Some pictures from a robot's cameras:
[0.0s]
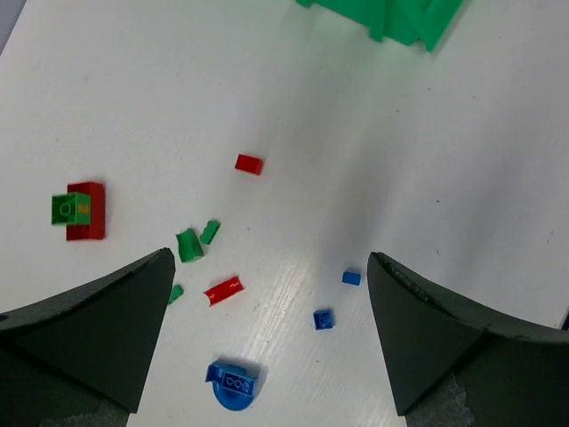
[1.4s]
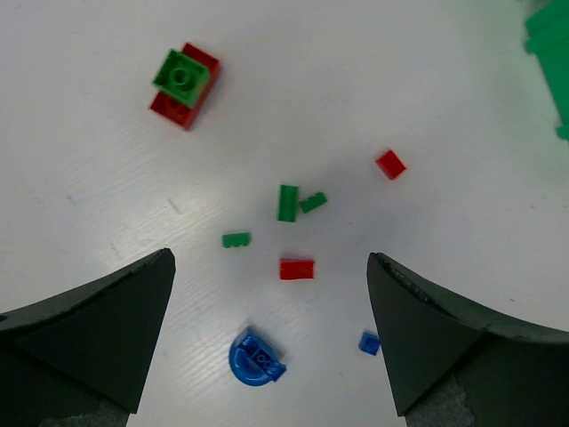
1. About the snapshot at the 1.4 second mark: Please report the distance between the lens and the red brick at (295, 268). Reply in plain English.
Somewhere near 31 cm.
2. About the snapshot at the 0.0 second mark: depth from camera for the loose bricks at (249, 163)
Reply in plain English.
About 35 cm from the camera.
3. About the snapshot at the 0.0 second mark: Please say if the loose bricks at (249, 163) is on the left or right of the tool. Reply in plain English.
From what I can see, left.
